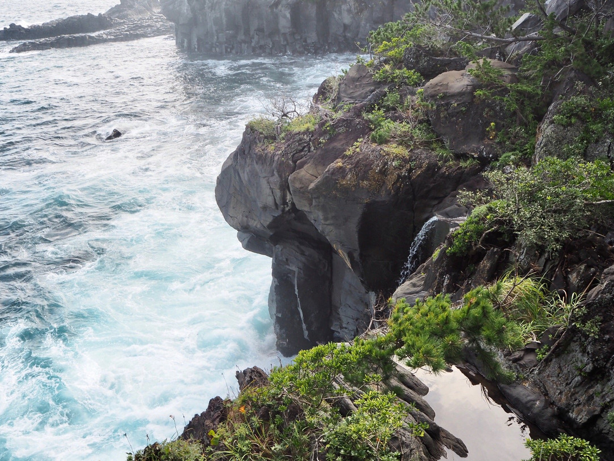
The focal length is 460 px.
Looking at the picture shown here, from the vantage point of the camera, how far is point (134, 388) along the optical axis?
16294mm

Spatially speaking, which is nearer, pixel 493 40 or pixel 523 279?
pixel 523 279

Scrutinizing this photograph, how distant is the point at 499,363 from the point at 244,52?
49.6 metres

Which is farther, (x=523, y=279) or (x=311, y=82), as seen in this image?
(x=311, y=82)

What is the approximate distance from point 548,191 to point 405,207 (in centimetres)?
460

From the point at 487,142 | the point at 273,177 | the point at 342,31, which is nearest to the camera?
the point at 487,142

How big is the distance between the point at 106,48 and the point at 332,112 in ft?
178

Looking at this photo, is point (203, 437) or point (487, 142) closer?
point (203, 437)

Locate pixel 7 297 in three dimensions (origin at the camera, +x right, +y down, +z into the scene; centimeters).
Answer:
(-1313, 294, 2012)

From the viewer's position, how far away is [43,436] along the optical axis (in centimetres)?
1453

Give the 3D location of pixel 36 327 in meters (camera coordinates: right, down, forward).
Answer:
(-10.95, 3.92, 18.59)

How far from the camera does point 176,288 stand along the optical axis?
68.3 feet

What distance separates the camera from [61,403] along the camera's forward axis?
51.1ft

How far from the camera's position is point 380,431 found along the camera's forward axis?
6.34 metres

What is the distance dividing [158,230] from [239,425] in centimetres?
1821

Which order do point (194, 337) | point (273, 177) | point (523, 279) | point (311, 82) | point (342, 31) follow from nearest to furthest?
1. point (523, 279)
2. point (273, 177)
3. point (194, 337)
4. point (311, 82)
5. point (342, 31)

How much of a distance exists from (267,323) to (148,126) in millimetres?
21920

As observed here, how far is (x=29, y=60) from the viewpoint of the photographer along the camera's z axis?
53.4 metres

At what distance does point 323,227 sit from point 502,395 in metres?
7.27

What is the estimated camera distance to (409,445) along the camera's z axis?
672cm

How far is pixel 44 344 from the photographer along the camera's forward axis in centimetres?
1782

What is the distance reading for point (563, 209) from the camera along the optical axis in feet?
26.1

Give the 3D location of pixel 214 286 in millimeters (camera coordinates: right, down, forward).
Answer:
(-4288, 2564, 21169)
